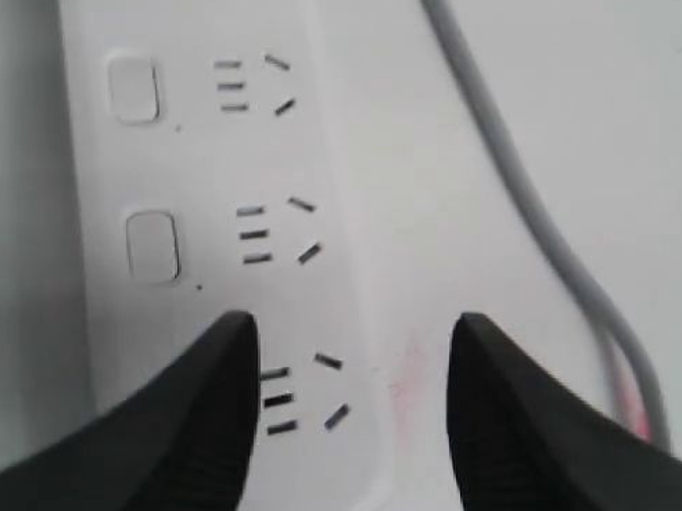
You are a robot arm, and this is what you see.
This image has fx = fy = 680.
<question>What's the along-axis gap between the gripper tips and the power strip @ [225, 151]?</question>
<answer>7.8 centimeters</answer>
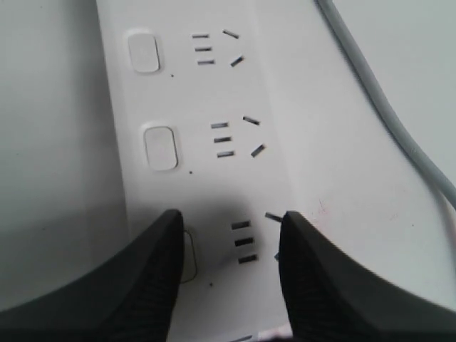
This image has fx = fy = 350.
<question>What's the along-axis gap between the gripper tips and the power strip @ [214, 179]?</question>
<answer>2.7 centimeters</answer>
